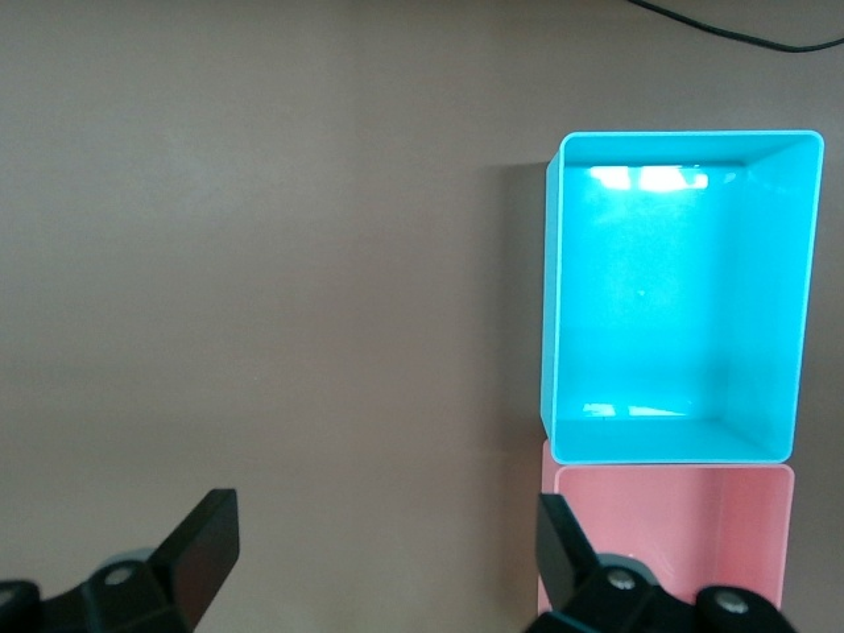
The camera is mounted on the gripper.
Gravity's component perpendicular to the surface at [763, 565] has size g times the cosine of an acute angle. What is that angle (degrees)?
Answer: 85
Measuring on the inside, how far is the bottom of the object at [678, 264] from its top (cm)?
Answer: 9.3
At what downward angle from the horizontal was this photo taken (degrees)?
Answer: 82
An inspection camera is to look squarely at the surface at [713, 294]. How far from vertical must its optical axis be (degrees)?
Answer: 0
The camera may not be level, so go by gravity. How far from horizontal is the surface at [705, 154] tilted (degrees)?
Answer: 82
